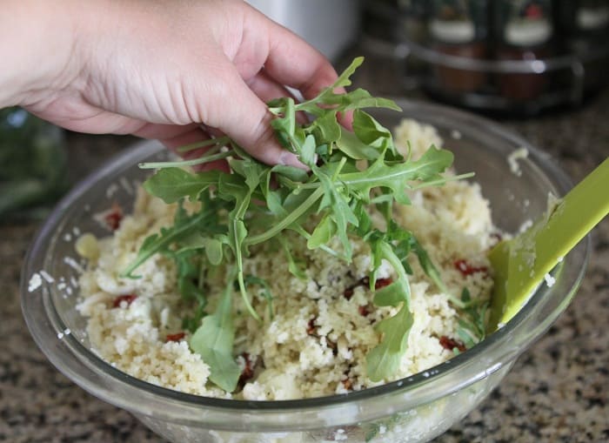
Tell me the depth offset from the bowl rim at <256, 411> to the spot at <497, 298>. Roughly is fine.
My estimate is 0.08 m.
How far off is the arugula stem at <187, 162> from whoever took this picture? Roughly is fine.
Approximately 0.55 m.
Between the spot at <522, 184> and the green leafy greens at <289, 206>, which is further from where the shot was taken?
The spot at <522, 184> is the more distant one.
